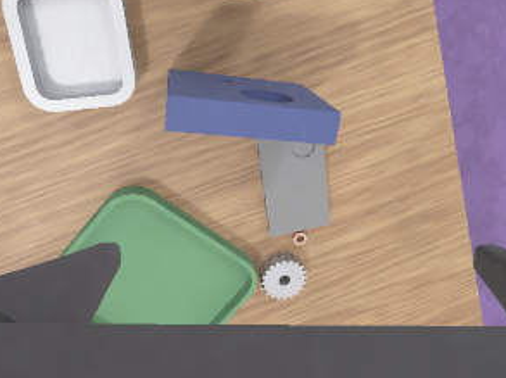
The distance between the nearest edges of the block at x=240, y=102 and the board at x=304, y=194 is 0.011 m.
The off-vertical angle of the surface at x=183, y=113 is 90°.
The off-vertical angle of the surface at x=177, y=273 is 90°.
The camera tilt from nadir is 26°.
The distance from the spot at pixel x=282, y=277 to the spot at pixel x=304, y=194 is 0.098 m.
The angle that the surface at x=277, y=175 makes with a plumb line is 90°.
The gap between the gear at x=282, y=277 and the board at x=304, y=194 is 0.025 m.
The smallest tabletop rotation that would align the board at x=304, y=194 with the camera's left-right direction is 82°.
